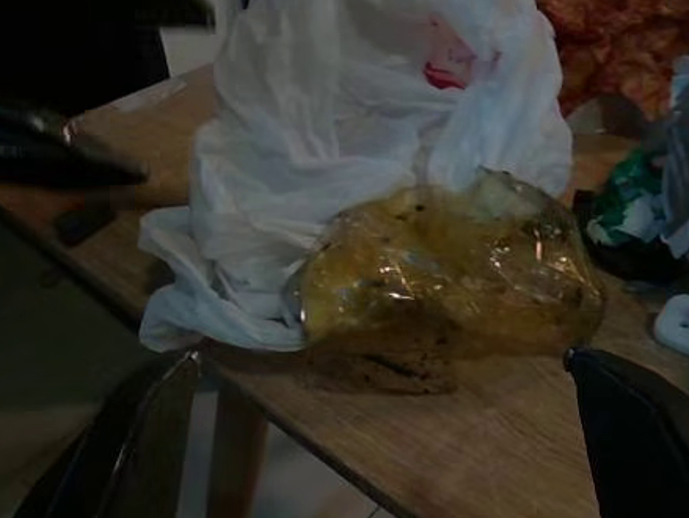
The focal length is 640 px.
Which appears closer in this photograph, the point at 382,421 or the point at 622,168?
the point at 382,421

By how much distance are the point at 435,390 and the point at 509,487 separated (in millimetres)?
42

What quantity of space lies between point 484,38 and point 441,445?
15.2 cm

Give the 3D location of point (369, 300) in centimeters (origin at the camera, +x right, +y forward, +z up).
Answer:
(0.8, 20.2, -1.3)

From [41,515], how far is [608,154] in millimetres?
331

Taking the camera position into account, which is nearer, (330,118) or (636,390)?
(636,390)

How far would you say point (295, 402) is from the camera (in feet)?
0.702

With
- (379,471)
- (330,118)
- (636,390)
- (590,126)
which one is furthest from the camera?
(590,126)

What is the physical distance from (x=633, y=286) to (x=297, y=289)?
0.450ft

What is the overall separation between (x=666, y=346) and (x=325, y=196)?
0.131 metres

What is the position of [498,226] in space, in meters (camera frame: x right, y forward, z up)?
(0.053, 0.221, 0.011)

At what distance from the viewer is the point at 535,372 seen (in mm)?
219

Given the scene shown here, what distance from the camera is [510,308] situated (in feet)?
0.681

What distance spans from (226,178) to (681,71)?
20.5 centimetres

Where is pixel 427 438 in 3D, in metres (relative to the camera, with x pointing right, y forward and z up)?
(0.026, 0.200, -0.056)

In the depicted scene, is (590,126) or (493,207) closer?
(493,207)

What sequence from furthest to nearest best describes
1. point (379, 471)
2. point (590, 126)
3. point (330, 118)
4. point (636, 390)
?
point (590, 126), point (330, 118), point (379, 471), point (636, 390)

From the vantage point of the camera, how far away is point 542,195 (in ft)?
0.768

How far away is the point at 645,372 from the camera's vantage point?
0.090 metres

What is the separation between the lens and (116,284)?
0.260 meters

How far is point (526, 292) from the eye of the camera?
0.685 feet

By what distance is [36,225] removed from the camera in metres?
0.299

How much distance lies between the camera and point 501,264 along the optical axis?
21.3cm
